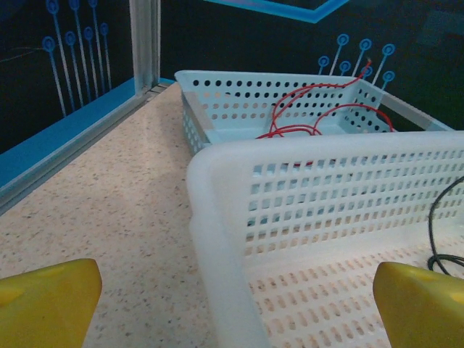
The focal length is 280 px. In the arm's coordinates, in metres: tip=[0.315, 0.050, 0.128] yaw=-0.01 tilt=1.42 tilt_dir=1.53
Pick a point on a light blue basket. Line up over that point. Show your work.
Light blue basket: at (228, 105)
Spot straight below the gripper: (225, 311)
Gap right in the picture ≈ -0.001 m
Gap up in the picture ≈ 0.303 m
Picture right, in the arm's axes = (cos(yaw), sin(yaw)) = (cos(-0.01), sin(-0.01)) = (1.000, -0.010)
Picture up, in the arm's axes = (-sin(yaw), cos(yaw)) = (0.010, 1.000)
Move = gap right · picture right + gap up · picture up = -0.001 · (1.000, -0.010) + 0.303 · (0.010, 1.000) = (0.002, 0.303) m
Goal = tip + move = (0.315, 0.050) + (0.002, 0.303) = (0.317, 0.353) m
Distance to move = √(0.002² + 0.303²) = 0.303 m
Already lined up (within 0.02 m)? 0.303 ≥ 0.02, so no
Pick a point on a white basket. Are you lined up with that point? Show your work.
White basket: at (272, 270)
Spot straight below the gripper: (225, 311)
Gap right in the picture ≈ 0.045 m
Gap up in the picture ≈ 0.077 m
Picture right, in the arm's axes = (cos(yaw), sin(yaw)) = (cos(-0.01), sin(-0.01)) = (1.000, -0.010)
Picture up, in the arm's axes = (-sin(yaw), cos(yaw)) = (0.010, 1.000)
Move = gap right · picture right + gap up · picture up = 0.045 · (1.000, -0.010) + 0.077 · (0.010, 1.000) = (0.046, 0.077) m
Goal = tip + move = (0.315, 0.050) + (0.046, 0.077) = (0.361, 0.127) m
Distance to move = √(0.046² + 0.077²) = 0.090 m
Lined up (within 0.02 m)? 0.090 ≥ 0.02, so no
